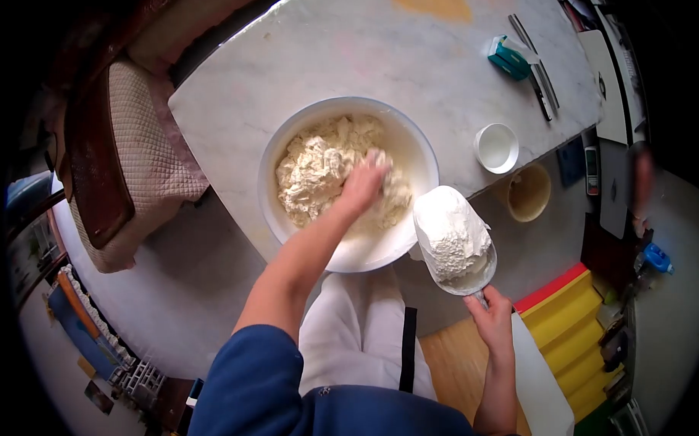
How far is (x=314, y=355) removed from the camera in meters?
0.46

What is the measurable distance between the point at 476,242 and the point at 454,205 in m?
0.06

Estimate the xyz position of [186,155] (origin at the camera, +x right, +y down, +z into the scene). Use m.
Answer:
(-0.722, -0.282, 0.829)

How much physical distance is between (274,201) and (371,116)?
27.6cm

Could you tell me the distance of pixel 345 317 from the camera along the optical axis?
1.843 ft

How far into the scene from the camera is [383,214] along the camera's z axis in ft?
1.85

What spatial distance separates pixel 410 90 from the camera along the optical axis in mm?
508

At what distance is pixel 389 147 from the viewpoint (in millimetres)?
516

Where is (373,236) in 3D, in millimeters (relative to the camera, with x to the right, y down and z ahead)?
(58, 46, 574)

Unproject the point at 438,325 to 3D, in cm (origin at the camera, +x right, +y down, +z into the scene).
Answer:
(56.5, 69.3, 132.4)

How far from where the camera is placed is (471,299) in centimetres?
32.8

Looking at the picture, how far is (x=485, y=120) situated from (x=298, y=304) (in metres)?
0.61

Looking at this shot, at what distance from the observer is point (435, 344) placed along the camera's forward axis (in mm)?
1310

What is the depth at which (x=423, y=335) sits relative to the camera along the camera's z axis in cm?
146.6

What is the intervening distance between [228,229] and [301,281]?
2.818ft

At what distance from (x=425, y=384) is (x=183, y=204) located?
44.14 inches

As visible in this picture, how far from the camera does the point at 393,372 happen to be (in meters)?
0.42

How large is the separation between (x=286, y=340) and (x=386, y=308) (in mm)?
511
